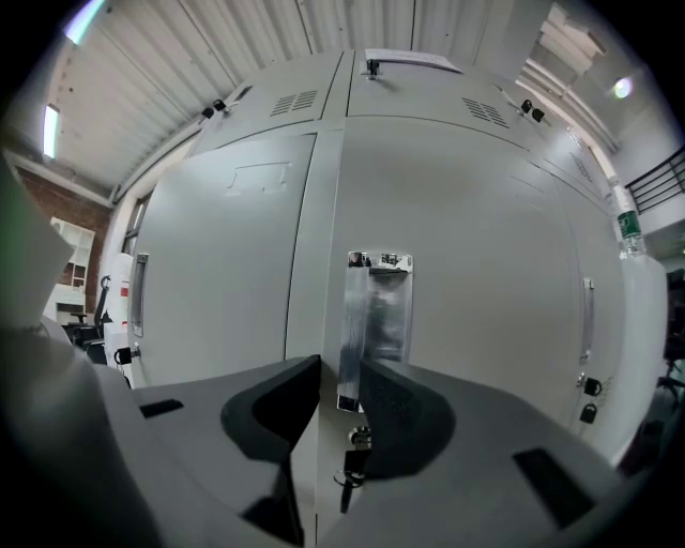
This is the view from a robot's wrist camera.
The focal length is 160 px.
**Question:** Along the viewing direction, how far away is the spot at column 321, row 420? I need it in millimetres.
**Answer:** 106mm

**Question:** How far into the scene is the locker door @ column 482, row 300, counting from the camera? I need it in millimetres.
**Answer:** 105mm

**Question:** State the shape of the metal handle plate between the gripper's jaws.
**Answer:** The metal handle plate is an upright rectangle.

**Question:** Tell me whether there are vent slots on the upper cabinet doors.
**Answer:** Yes, the upper cabinet doors have vent slots.

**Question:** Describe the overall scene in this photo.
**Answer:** A two-jawed gripper is held up to a bank of light grey metal cabinets in an indoor room. The cabinets have metal handles and keys in their locks, and a corrugated ceiling is visible above. A brick wall and white shelving appear at the left.

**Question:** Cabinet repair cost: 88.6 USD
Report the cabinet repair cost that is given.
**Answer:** The cabinet repair cost is 88.6 USD.

**Question:** From the camera's point of view, is the spot at column 294, row 173 or the spot at column 445, row 315 farther away?
**Answer:** the spot at column 294, row 173

**Question:** What depth does the camera see the spot at column 245, row 375 at? I need it in millimetres.
**Answer:** 63mm

